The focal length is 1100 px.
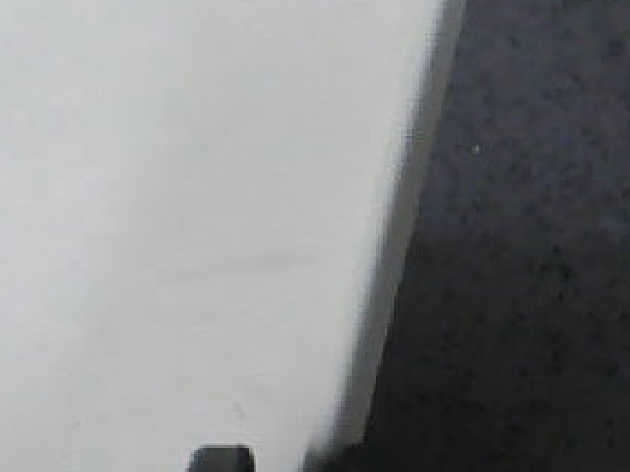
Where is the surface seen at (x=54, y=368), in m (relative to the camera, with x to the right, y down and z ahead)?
(-0.043, 0.022, 0.182)

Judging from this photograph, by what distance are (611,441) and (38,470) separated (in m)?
0.097

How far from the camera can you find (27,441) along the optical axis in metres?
0.176

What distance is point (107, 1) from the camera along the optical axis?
21.9 cm

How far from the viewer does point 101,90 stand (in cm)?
20.9

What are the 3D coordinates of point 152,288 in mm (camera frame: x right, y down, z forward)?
(-27, 9, 181)

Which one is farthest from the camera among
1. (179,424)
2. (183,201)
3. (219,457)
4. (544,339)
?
(544,339)

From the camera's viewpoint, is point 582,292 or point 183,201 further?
point 582,292

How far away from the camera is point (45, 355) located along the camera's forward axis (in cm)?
18.4

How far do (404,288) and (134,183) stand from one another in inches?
2.48

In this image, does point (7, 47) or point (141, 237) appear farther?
point (7, 47)

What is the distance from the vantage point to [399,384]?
216 mm

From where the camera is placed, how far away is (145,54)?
208mm

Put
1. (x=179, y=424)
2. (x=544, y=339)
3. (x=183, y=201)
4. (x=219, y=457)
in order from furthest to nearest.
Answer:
1. (x=544, y=339)
2. (x=183, y=201)
3. (x=179, y=424)
4. (x=219, y=457)

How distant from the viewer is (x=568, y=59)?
0.238m

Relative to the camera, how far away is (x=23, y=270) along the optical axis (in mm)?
197

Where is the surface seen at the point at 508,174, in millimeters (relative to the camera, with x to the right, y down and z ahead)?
(40, -13, 230)

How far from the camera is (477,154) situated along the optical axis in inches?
9.29

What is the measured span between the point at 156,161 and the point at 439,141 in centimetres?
7.3

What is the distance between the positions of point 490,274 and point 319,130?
2.29 inches

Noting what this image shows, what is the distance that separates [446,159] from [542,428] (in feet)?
0.218

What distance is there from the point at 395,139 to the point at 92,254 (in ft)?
0.195

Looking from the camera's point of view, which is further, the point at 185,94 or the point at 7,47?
the point at 7,47
